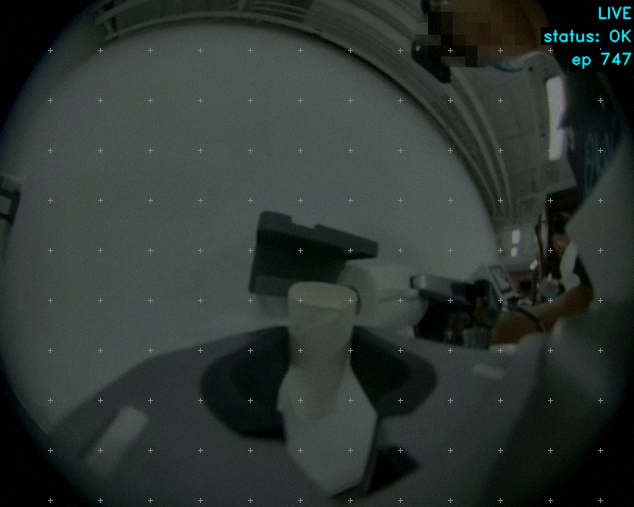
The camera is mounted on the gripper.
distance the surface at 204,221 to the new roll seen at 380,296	10.4 inches.
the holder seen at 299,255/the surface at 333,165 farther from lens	The surface at 333,165.
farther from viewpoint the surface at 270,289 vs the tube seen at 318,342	The surface at 270,289.
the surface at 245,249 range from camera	8.5 inches.
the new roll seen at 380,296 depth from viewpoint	6.1 inches.
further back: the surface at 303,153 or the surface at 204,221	The surface at 303,153.
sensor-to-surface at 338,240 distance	7.0 inches.
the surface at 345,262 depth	11.2 inches.
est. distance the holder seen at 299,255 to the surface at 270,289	3.9 inches.
